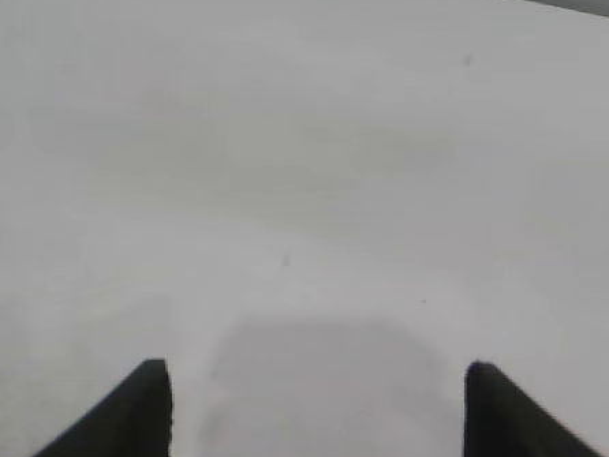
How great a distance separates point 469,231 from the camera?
1.009ft

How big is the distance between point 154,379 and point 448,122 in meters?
0.24

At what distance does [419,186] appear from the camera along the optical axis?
31.5 centimetres

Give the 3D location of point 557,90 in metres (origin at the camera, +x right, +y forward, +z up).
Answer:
(0.120, 0.331, 0.066)

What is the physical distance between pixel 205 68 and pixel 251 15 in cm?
3.8

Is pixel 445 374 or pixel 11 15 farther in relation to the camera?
pixel 11 15

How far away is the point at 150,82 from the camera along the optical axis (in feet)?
1.10

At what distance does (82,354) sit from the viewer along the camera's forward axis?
0.29 m

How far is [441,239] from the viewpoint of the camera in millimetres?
307

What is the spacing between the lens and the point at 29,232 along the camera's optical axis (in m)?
0.31

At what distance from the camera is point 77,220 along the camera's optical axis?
31.3cm

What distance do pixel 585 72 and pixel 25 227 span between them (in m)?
0.27

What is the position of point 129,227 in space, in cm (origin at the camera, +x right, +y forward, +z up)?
(-7.7, 31.1, 0.1)

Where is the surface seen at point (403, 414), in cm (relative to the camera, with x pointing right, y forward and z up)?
(4.0, 28.3, -7.5)

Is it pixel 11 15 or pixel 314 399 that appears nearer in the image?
pixel 314 399

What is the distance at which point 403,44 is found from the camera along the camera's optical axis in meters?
0.34

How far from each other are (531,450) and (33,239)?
26.6 centimetres

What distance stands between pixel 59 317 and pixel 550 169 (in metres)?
0.23

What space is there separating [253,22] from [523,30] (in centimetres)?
13.4

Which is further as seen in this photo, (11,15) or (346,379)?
(11,15)

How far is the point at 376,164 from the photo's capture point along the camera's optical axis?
32.0 cm
